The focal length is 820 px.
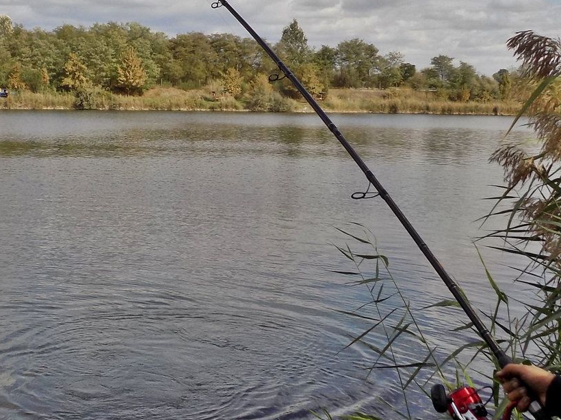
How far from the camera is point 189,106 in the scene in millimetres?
79125

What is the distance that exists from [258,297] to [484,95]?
62.5m

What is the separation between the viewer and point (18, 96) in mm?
74747

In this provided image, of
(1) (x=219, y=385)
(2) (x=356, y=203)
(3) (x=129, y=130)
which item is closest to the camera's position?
(1) (x=219, y=385)

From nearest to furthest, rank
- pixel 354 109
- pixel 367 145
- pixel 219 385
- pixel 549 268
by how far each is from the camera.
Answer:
pixel 549 268 < pixel 219 385 < pixel 367 145 < pixel 354 109

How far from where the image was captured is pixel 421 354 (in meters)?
8.28

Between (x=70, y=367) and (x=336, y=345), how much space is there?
2777 millimetres

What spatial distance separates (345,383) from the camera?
742 cm

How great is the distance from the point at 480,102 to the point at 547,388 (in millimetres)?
72920

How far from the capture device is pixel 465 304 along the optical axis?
3.48m

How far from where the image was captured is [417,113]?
77.6 metres

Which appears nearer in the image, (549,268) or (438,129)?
(549,268)

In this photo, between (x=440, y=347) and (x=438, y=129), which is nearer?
(x=440, y=347)

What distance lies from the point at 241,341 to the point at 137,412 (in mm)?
2133

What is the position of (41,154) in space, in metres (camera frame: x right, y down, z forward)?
(-8.46, -2.01, 28.16)

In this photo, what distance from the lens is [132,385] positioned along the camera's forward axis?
701cm

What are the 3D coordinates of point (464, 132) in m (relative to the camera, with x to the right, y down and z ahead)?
(9.72, -4.09, 46.35)

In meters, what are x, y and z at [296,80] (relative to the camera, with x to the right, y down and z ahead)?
(0.08, -0.78, 5.05)

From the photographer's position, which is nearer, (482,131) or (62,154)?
(62,154)

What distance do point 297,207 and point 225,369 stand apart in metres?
10.5

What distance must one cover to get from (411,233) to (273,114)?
69831 mm

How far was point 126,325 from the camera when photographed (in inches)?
343

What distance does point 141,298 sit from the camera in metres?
9.80
